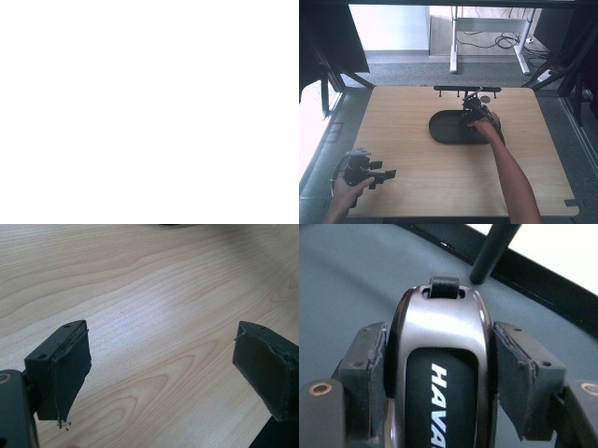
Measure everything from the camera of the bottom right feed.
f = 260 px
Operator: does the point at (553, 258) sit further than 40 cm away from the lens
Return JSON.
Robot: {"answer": false}
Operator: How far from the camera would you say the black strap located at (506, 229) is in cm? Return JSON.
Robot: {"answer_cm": 11.6}
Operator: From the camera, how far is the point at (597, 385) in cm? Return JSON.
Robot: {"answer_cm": 7.2}
